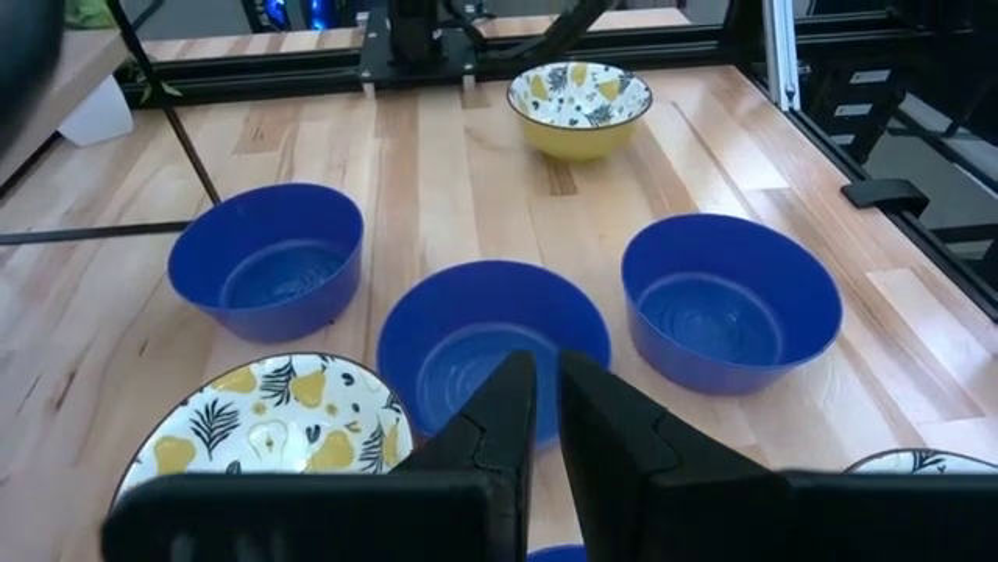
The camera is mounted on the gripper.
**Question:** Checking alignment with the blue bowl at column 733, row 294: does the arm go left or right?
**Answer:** Right.

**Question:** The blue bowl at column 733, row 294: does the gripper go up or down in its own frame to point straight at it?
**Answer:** Down.

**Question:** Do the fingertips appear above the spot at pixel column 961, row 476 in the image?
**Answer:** Yes.

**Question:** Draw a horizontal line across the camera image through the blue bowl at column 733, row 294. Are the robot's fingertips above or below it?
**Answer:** Below.

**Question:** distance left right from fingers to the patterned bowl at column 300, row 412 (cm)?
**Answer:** 11.7 cm left.

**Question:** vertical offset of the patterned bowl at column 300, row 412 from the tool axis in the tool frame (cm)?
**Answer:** 9.8 cm down.

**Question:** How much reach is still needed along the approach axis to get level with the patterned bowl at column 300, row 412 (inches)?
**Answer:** Roughly 5.1 in.

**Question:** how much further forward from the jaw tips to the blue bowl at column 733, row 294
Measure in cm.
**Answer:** Roughly 23.0 cm.

